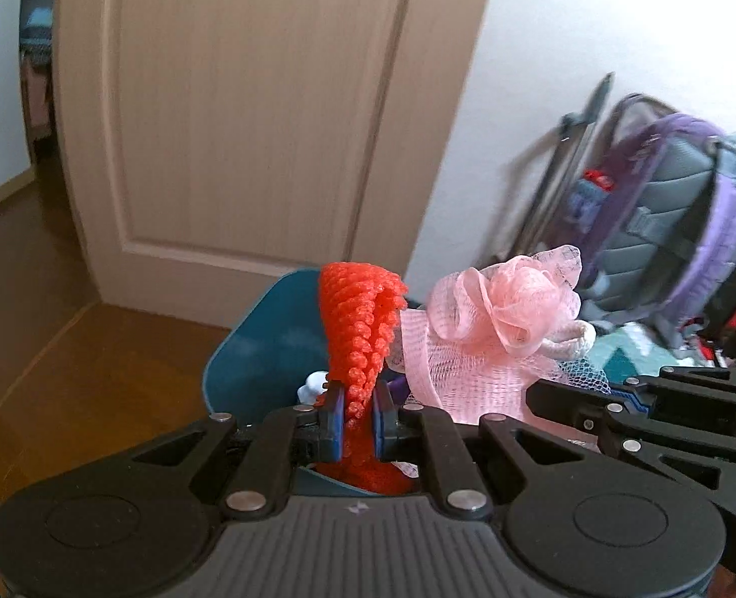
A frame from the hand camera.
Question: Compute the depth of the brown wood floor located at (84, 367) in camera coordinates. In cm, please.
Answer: 72.9 centimeters

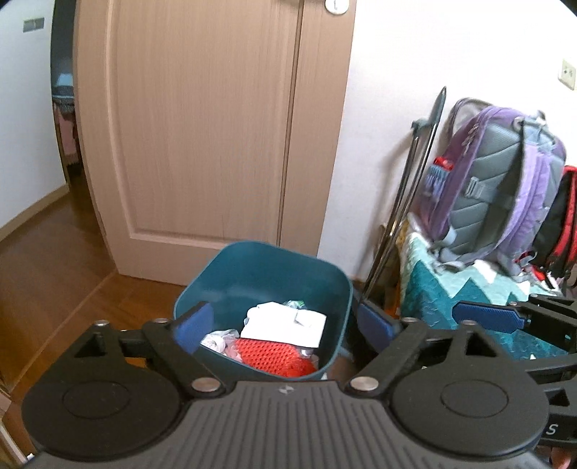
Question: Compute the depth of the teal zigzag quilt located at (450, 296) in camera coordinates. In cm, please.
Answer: 51.0 centimeters

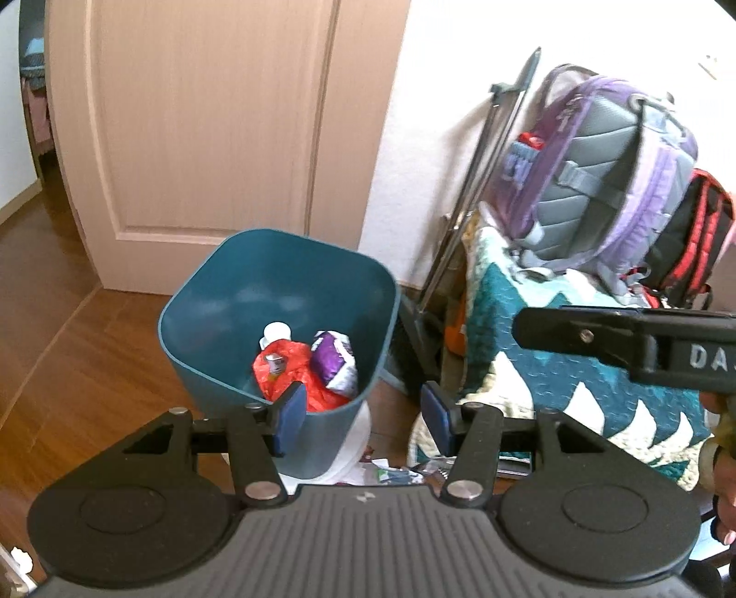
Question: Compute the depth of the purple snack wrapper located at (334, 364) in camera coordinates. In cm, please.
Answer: 38.0 centimeters

